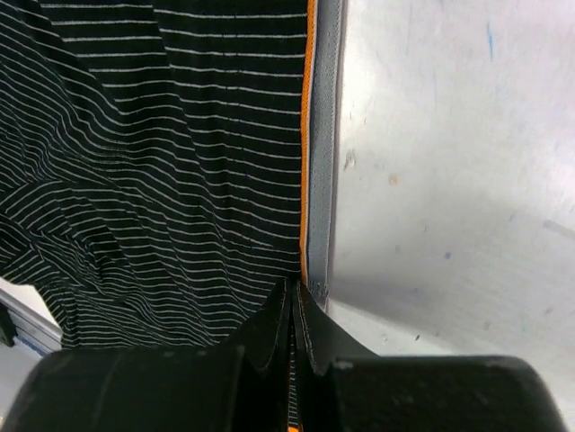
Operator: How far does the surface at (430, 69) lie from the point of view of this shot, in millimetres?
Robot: around 93 millimetres
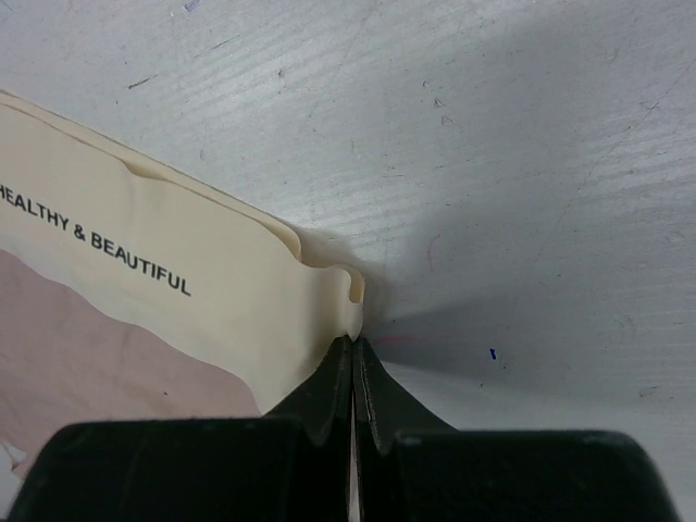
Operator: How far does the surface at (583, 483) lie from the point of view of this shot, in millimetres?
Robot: around 31 millimetres
